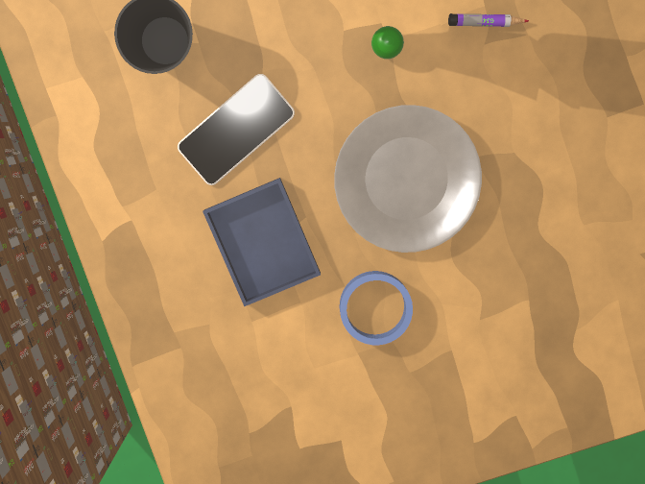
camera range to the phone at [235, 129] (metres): 1.14
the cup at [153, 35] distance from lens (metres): 1.12
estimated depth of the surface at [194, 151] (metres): 1.14
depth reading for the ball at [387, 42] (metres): 1.10
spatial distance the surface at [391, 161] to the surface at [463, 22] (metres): 0.19
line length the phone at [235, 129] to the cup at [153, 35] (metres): 0.16
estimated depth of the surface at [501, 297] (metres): 1.18
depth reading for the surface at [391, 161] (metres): 1.15
